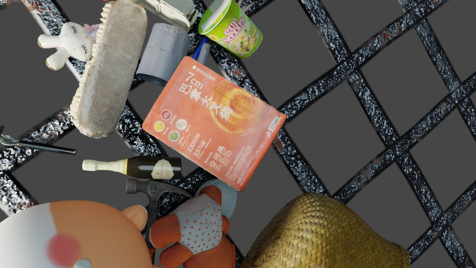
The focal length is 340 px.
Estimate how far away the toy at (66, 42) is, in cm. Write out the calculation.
Edges: (37, 40), (95, 40)
True size ≈ 11.0 cm
Apparent size = 95 − 37 = 58 px
Depth = focal length × true size ÷ apparent size = 340 × 11.0 ÷ 58 = 64.5 cm
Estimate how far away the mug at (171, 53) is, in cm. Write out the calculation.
Edges: (146, 44), (205, 63)
True size ≈ 12.2 cm
Apparent size = √((205 − 146)² + (63 − 44)²) = 62 px
Depth = focal length × true size ÷ apparent size = 340 × 12.2 ÷ 62 = 66.9 cm
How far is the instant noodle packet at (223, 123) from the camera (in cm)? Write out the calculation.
Edges: (162, 90), (265, 154)
True size ≈ 22.4 cm
Apparent size = √((265 − 162)² + (154 − 90)²) = 121 px
Depth = focal length × true size ÷ apparent size = 340 × 22.4 ÷ 121 = 62.9 cm
